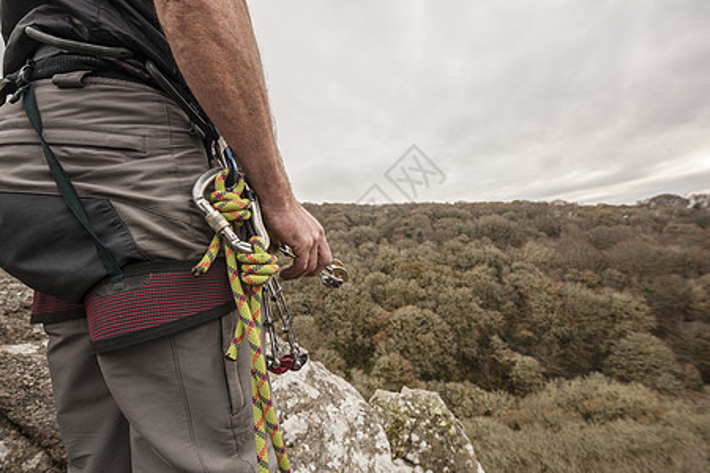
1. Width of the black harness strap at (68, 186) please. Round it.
The black harness strap at (68, 186) has a width of 2 centimeters.
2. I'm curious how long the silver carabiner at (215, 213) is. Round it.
Based on the photo, the length of the silver carabiner at (215, 213) is estimated at 11 centimeters.
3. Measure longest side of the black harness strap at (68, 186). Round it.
The length of the black harness strap at (68, 186) is about 27 centimeters.
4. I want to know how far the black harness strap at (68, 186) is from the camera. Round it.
The distance from the camera to the black harness strap at (68, 186) is 46 centimeters.
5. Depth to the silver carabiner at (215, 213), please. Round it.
The distance from the camera to the silver carabiner at (215, 213) comes out to 47 centimeters.
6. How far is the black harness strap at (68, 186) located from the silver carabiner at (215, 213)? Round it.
The actual distance between the black harness strap at (68, 186) and the silver carabiner at (215, 213) is close to 18 centimeters.
